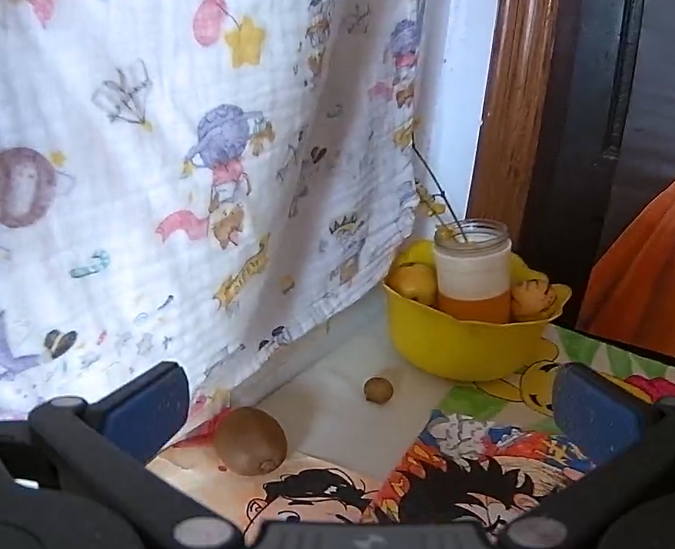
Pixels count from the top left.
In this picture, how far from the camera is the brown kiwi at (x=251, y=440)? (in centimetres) ~43.6 centimetres
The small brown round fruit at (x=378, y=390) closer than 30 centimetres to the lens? no
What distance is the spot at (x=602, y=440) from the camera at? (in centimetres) ~10.7 centimetres
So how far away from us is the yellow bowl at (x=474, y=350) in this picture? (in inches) ~22.4 inches
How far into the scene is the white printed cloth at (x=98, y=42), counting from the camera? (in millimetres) ~231 millimetres
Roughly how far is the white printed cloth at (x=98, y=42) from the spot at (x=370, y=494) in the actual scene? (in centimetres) ~38.3 centimetres
